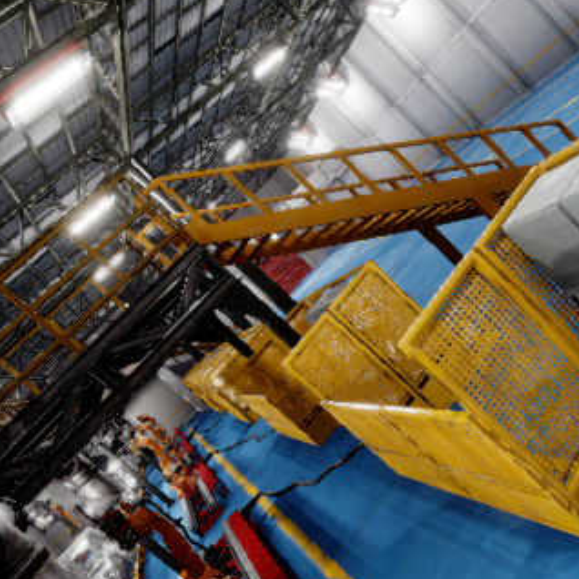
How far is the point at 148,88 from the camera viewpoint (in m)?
17.5

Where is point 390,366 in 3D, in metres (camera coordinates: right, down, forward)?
(1.49, 1.09, 8.23)

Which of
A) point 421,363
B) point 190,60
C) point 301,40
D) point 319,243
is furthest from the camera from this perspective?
point 301,40

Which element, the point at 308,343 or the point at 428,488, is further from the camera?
the point at 308,343

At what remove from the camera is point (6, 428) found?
24.2ft

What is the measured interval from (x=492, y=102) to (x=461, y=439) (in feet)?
83.1

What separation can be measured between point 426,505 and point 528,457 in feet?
9.80

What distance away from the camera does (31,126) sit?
1391cm

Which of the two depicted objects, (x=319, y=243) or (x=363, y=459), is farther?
(x=319, y=243)

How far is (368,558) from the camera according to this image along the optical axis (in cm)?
709

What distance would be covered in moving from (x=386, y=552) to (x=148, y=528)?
9.35ft

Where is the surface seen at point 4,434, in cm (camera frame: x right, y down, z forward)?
(-319, 165, 739)

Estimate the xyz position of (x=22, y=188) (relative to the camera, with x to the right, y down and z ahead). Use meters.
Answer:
(-6.77, -2.68, 16.39)

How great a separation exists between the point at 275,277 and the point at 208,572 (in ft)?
139

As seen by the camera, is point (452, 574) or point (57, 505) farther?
point (57, 505)

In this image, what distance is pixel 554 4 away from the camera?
20.2 m

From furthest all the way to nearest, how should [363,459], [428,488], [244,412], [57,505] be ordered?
[57,505]
[244,412]
[363,459]
[428,488]

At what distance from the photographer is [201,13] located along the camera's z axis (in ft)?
52.9

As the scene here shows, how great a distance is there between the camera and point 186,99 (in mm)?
20908

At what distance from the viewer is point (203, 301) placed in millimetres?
8050

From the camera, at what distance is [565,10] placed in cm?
2021

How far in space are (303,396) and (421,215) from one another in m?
4.35

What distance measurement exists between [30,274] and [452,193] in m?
18.1
